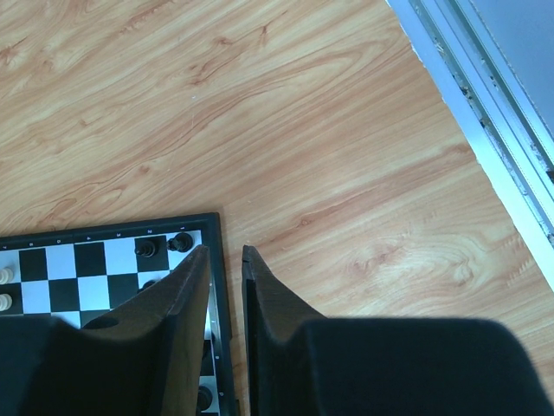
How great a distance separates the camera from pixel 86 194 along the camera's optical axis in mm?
354

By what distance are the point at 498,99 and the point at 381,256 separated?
17.2cm

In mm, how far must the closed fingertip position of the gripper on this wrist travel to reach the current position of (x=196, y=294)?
41

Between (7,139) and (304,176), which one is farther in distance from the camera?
(7,139)

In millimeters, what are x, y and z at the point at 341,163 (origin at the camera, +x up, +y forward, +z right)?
(38, 327, 54)

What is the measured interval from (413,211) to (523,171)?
0.101m

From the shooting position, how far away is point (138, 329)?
0.064 metres

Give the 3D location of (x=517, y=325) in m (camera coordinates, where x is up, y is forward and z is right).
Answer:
(-0.092, 0.310, 0.186)

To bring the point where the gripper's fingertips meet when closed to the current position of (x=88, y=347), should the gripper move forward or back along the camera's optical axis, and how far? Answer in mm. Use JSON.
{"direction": "back", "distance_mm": 108}

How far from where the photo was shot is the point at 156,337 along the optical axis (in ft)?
0.204

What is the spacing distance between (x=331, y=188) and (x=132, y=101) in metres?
0.208

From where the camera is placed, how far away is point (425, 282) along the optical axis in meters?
0.318

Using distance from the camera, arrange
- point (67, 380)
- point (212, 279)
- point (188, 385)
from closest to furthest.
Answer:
point (67, 380)
point (188, 385)
point (212, 279)

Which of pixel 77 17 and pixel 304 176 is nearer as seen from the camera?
pixel 304 176

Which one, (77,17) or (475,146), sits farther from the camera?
(77,17)

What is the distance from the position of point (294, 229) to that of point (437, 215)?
0.383ft

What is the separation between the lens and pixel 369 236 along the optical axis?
32.3 centimetres

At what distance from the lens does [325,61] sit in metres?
0.330

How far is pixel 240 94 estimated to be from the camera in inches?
13.30

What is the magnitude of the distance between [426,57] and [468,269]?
179 mm

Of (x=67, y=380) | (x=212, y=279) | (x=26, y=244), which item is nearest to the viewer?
(x=67, y=380)

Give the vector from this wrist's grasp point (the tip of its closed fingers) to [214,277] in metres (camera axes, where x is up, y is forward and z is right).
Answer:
(-0.042, 0.173, -0.034)

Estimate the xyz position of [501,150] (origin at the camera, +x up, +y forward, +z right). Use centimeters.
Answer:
(4.9, 33.6, 19.0)

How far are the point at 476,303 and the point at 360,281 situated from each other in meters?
0.090

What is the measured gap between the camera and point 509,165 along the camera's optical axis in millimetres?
335

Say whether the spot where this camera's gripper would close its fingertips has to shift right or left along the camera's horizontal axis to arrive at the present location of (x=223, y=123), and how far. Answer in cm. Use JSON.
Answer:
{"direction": "left", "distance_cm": 2.8}

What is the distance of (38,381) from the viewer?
0.031m
